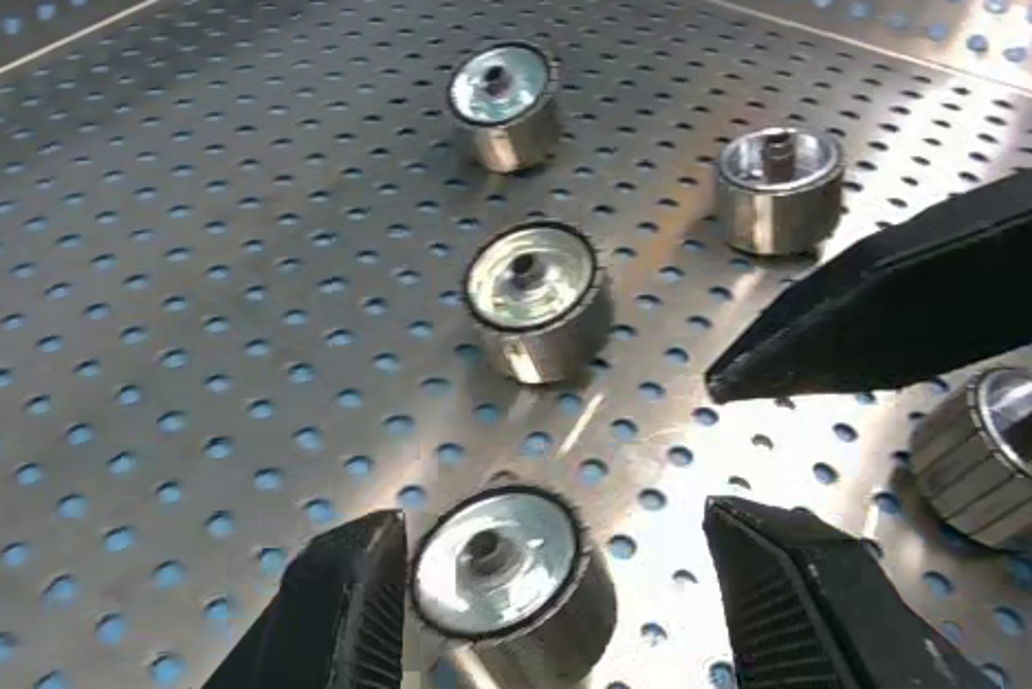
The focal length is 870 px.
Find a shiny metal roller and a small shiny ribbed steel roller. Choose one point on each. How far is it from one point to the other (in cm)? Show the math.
Shiny metal roller: at (533, 285), depth ≈ 21.6 cm
Small shiny ribbed steel roller: at (1013, 461), depth ≈ 18.2 cm
Gap in the image plane ≈ 10.9 cm
Depth gap = 21.6 - 18.2 = 3.4 cm
Distance = √(gap in the image plane² + depth gap²) = √(10.9² + 3.4²) = 11.4 cm
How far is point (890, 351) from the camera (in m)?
0.134
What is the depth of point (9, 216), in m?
0.266
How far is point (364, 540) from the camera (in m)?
0.093
